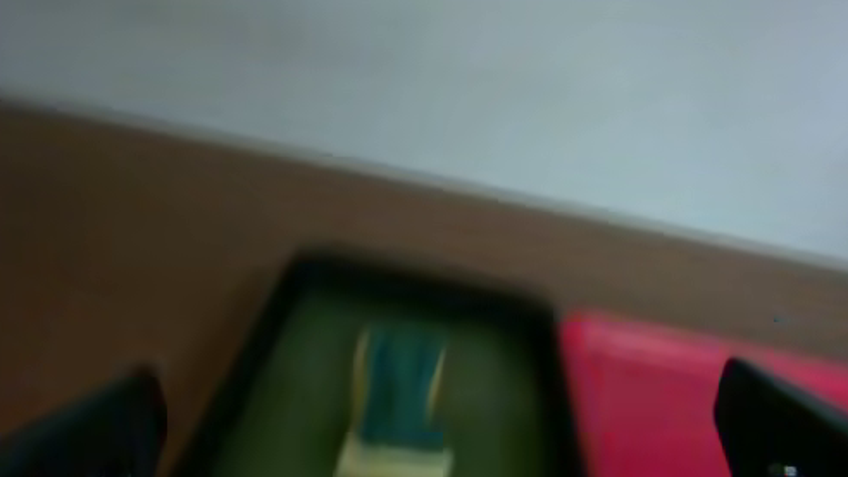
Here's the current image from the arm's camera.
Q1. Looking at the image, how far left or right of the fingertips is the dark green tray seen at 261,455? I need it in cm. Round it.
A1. left: 9

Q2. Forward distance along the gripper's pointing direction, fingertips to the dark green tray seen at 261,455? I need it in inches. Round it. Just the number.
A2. 5

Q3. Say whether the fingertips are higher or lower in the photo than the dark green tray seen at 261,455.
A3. higher

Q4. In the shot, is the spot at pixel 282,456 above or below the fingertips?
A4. below

